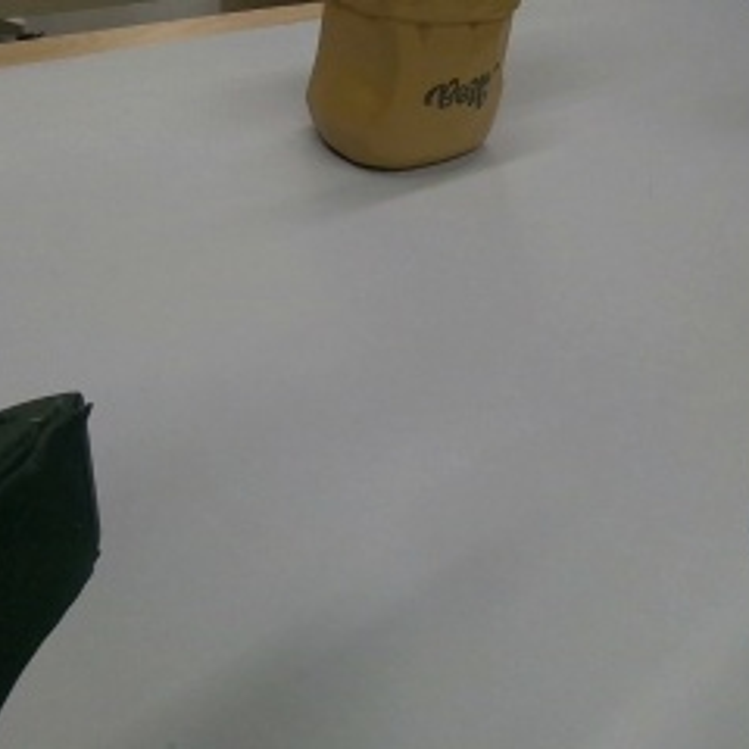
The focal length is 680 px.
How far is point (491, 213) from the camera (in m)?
0.270
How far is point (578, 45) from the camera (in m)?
0.435
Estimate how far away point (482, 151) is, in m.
0.311
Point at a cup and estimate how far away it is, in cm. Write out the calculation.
Pixel: (404, 85)
Edges: (310, 84), (500, 84)
Size in pixels = 500 - 310 = 190 px
Physical size: about 8.0 cm
Distance from the camera = focal length * physical size / size in pixels = 680 * 8.0 / 190 = 28.6 cm
